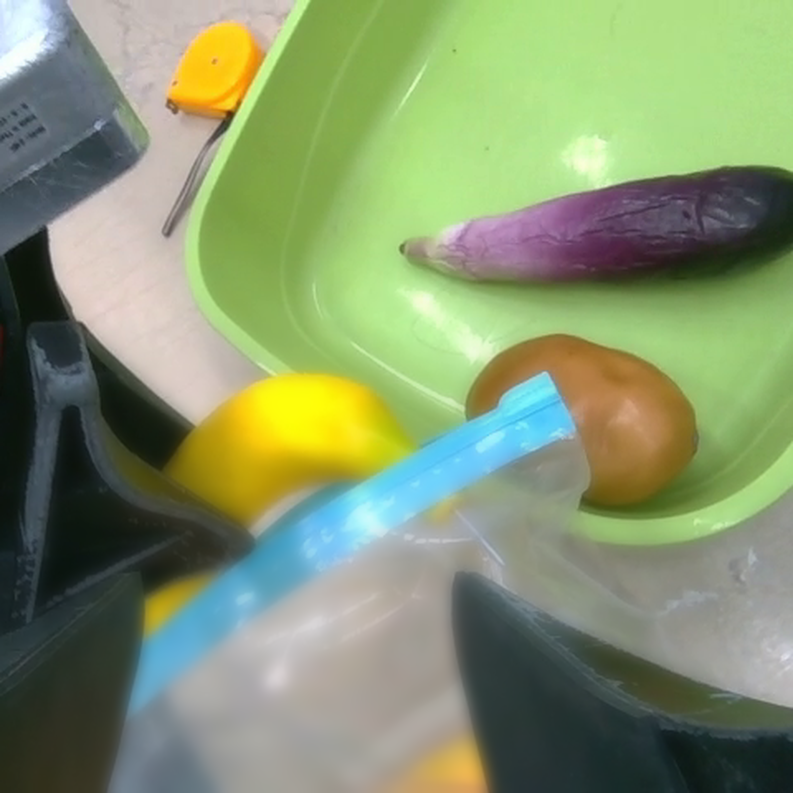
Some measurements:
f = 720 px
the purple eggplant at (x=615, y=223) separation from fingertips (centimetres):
22.3
